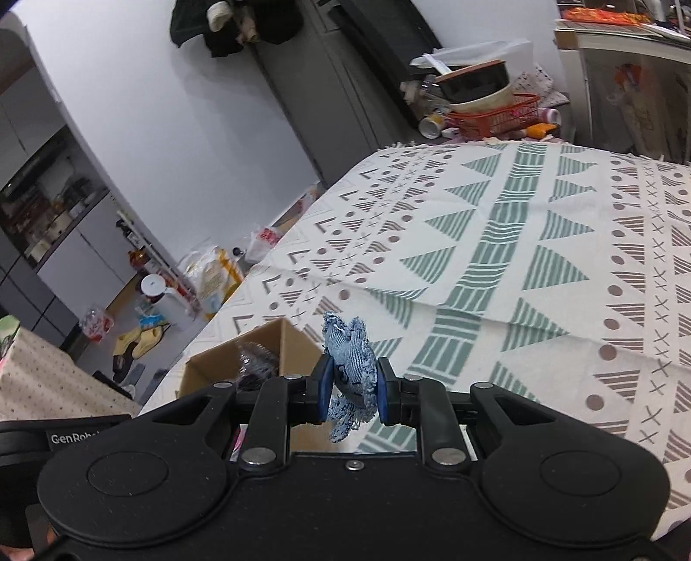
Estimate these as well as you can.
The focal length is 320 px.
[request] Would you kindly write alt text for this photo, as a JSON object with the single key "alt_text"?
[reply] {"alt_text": "Black gripper pinching a blue textured cloth above a white cover with green and brown geometric patterns, in a cluttered room"}
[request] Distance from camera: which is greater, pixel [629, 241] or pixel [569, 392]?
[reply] Pixel [629, 241]
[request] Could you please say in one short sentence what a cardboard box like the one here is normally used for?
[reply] It is normally used for storing or carrying things.
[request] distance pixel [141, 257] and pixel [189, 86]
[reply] 109.9 centimetres
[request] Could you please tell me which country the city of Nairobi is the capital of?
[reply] Nairobi is the capital of Kenya.
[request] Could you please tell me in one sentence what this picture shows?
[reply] A black gripper holds a piece of blue fabric over a bed or table covered with a patterned cloth, with a cardboard box nearby and a cluttered home in the background.
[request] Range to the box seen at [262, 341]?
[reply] 33.9 centimetres
